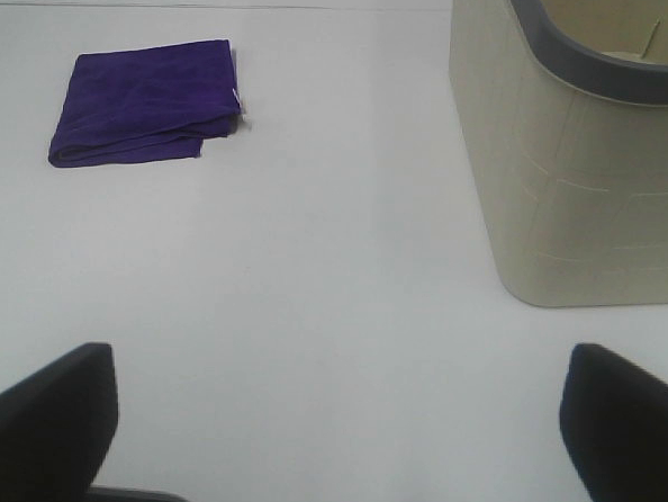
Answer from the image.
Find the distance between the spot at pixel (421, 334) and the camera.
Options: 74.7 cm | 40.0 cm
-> 40.0 cm
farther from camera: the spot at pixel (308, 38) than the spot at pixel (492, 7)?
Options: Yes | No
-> Yes
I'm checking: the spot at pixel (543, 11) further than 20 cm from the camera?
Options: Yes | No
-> Yes
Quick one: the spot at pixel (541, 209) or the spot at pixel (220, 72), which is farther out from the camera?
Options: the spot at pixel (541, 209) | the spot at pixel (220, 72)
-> the spot at pixel (220, 72)
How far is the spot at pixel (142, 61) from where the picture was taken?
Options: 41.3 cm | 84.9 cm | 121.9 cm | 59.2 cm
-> 59.2 cm
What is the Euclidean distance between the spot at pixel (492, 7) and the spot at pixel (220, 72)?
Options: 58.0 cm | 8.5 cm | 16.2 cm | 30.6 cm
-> 30.6 cm
